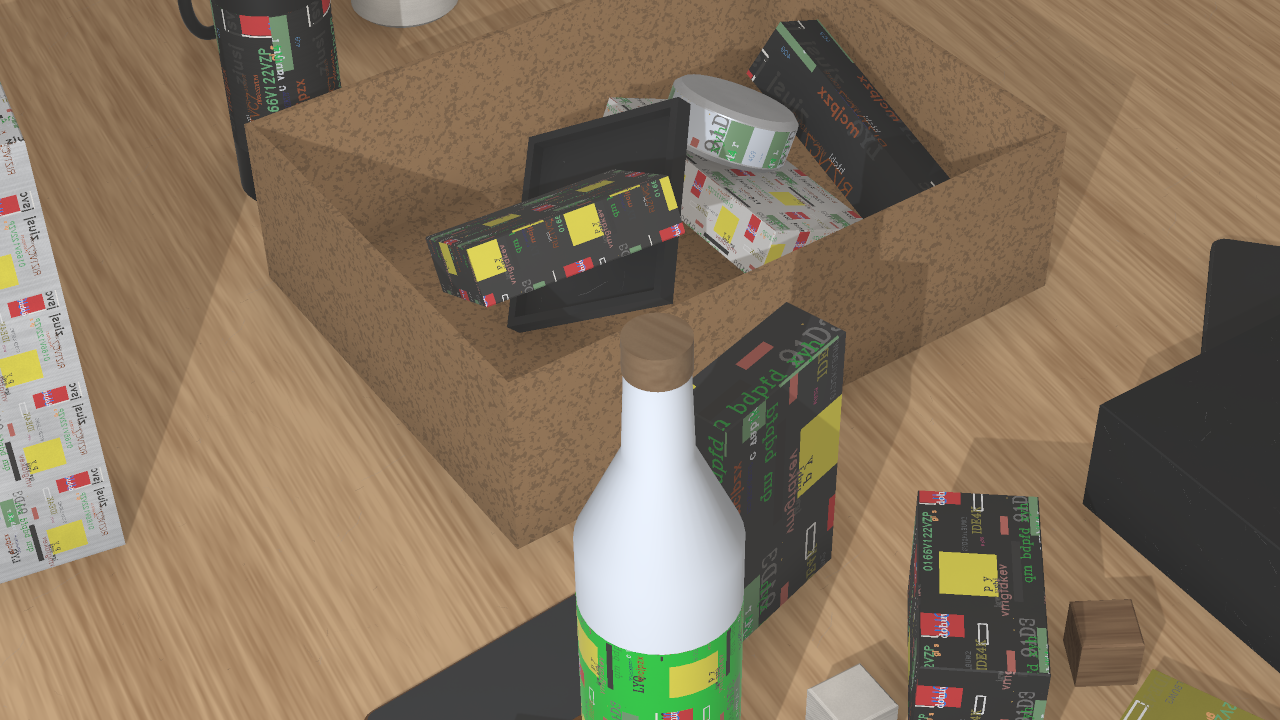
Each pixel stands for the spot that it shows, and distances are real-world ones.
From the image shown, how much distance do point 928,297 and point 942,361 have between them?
4.3 cm

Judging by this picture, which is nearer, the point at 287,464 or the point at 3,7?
the point at 287,464

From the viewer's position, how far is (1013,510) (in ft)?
3.57

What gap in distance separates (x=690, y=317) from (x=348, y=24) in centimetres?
55.5

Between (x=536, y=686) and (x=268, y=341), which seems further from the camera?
(x=268, y=341)

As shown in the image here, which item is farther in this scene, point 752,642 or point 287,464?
point 287,464

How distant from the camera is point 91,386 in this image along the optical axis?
4.232 ft

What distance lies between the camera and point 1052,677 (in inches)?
43.53

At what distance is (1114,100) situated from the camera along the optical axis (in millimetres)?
1507

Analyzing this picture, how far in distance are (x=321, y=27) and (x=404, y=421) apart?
0.907 ft

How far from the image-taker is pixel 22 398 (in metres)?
1.10

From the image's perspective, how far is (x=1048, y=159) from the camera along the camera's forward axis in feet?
4.19

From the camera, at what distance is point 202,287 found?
1361 millimetres

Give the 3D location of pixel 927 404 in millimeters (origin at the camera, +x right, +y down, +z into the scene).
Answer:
(173, 27, 1267)

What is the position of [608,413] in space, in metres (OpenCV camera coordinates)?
(-0.017, 0.029, 1.163)

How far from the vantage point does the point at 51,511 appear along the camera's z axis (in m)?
1.15

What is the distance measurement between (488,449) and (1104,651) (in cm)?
34.5
